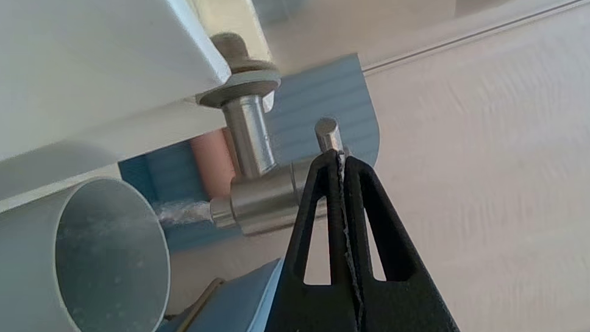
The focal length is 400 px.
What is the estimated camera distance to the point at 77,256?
0.221 meters

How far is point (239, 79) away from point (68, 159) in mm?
103

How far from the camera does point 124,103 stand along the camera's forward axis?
5.32 inches

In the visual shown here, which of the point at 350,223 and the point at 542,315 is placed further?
the point at 542,315

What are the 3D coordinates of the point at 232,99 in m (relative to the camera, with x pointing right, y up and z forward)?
(-0.025, 0.027, 0.163)

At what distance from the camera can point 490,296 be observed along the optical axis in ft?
3.329

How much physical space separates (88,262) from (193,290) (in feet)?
3.291

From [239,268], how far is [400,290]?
110.0 cm

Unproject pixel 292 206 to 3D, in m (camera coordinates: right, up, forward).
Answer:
(-0.001, -0.016, 0.162)

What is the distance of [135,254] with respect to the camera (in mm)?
218

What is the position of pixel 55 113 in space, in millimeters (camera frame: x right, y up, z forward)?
(-79, 18, 133)

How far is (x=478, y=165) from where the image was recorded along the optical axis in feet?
3.259

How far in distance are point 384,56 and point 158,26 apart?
0.968 metres

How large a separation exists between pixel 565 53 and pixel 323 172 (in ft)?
3.529

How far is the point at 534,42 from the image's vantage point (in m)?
0.952

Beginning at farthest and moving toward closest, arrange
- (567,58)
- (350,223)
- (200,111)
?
(567,58)
(200,111)
(350,223)

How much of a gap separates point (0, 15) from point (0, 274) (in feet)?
0.352

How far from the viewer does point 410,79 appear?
998mm

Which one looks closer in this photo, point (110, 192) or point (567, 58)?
point (110, 192)

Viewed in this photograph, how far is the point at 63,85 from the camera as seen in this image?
0.124 m

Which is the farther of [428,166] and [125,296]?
[428,166]

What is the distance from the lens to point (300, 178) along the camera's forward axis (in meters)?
0.161

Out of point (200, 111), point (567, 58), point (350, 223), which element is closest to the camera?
point (350, 223)
